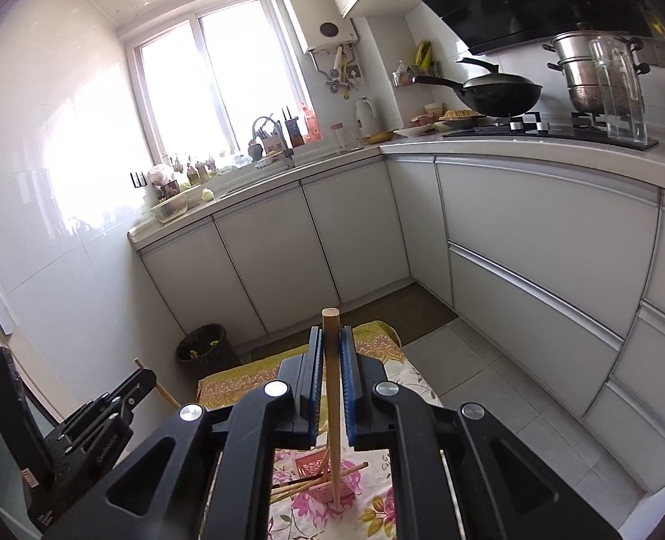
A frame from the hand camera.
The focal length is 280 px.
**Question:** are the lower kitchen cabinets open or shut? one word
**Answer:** shut

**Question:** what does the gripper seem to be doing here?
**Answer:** picking up or placing wooden sticks

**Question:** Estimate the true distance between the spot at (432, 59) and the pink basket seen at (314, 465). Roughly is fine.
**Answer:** Somewhere around 1.80 m.

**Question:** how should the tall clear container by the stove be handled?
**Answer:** Grip it gently and keep it upright, since it looks breakable.

